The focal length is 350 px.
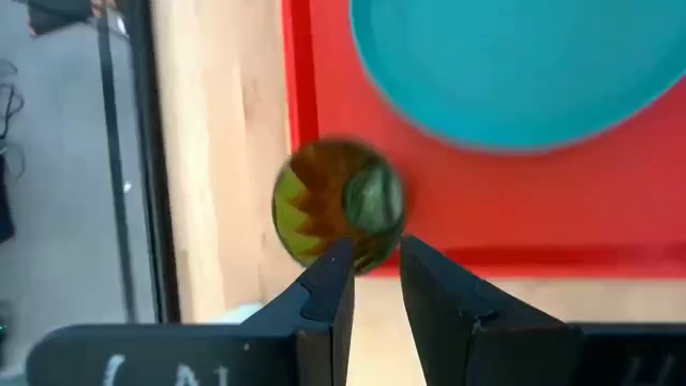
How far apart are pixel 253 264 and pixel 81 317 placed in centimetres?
27.9

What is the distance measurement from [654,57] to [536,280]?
0.588ft

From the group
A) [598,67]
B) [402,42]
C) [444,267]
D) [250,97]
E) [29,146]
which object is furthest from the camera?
[29,146]

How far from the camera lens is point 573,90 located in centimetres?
25.8

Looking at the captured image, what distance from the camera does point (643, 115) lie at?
10.03 inches

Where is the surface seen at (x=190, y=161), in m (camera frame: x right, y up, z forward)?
(-0.178, 0.040, 0.395)

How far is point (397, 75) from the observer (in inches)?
11.69

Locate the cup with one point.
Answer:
[340, 202]

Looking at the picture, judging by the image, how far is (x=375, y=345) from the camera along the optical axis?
0.331 m

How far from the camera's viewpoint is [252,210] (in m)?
0.370

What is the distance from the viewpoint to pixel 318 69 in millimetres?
340

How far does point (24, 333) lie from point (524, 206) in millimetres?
683

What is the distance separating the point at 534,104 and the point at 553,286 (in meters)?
0.147

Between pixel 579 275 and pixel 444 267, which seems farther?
pixel 579 275

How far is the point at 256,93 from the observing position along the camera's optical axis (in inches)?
14.34

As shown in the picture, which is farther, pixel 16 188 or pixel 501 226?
pixel 16 188

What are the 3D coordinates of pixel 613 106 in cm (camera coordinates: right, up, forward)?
(18.5, 6.2, 23.7)

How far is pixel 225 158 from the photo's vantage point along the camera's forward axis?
37.8 centimetres
